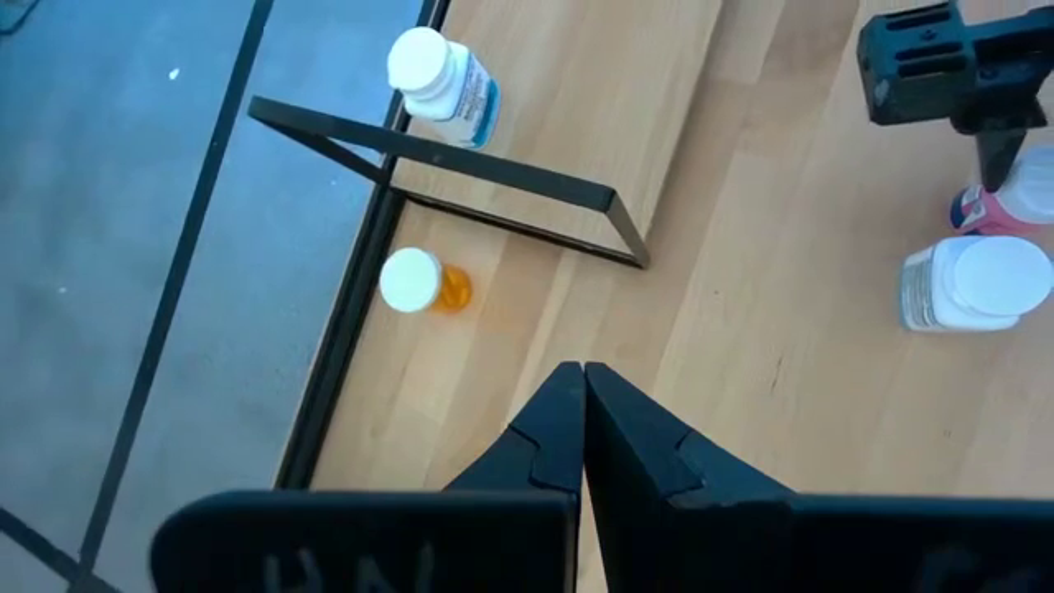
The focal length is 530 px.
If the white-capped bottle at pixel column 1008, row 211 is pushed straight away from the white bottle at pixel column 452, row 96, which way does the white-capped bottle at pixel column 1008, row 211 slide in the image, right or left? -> right
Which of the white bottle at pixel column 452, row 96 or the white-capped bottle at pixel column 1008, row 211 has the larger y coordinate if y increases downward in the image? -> the white-capped bottle
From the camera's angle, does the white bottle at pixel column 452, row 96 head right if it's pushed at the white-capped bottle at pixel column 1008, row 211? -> yes
